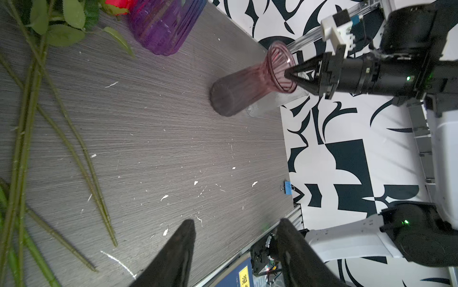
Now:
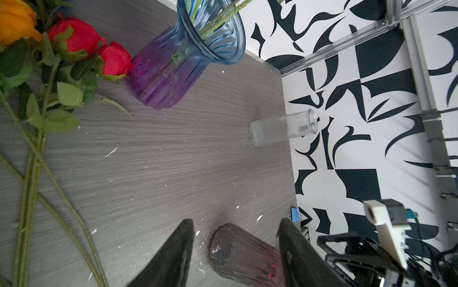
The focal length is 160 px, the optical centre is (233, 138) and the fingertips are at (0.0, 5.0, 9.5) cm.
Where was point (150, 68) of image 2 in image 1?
[152, 3]
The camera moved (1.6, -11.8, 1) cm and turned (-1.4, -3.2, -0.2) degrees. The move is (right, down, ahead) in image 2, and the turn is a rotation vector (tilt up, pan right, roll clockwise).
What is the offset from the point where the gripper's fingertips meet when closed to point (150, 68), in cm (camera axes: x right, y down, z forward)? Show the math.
Match in image 1: (152, 3)
Lens distortion: small
With the camera's turn undone = (152, 3) rotated by (1.4, 3.2, 0.2) degrees = (162, 0)
Parallax in y = 0 - 68 = -68 px
Pixels from centre = 0 - 138 = -138 px
Depth = (focal length * move down - pixels from centre * move ahead) / parallax = (160 * (-11.8) - (-138) * 1) / (-68) = (-1888 - (-138)) / (-68) = -1750 / (-68) = 25.7 cm
Right of the camera: about -13.4 cm
Down from the camera: about -10.5 cm
From the fingertips = (right, down, depth) - fingertips = (-13.4, -10.5, 25.7) - (0.0, 5.0, 9.5) = (-13.4, -15.5, 16.2) cm
Between the fingers? no
